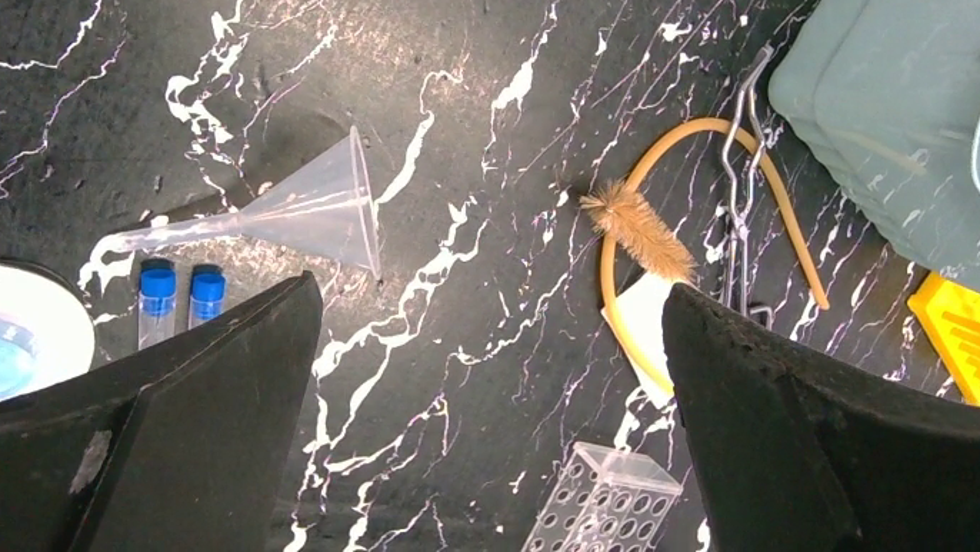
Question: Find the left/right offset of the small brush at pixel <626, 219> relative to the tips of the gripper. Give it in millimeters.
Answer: That's 71 mm right.

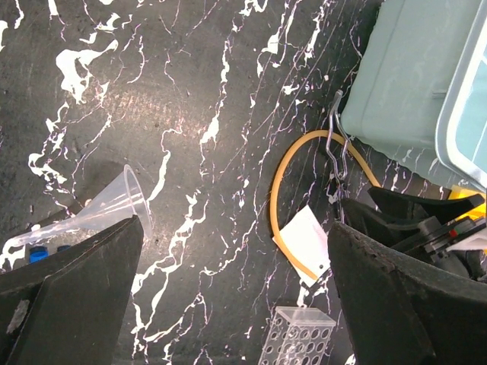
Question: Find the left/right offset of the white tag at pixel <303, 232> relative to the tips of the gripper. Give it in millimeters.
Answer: That's 81 mm right.

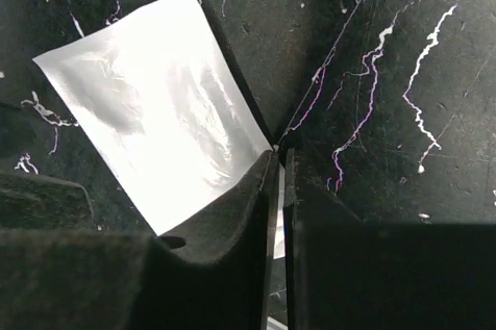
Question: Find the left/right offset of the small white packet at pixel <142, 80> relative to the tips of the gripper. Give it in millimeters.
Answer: That's 46 mm left.

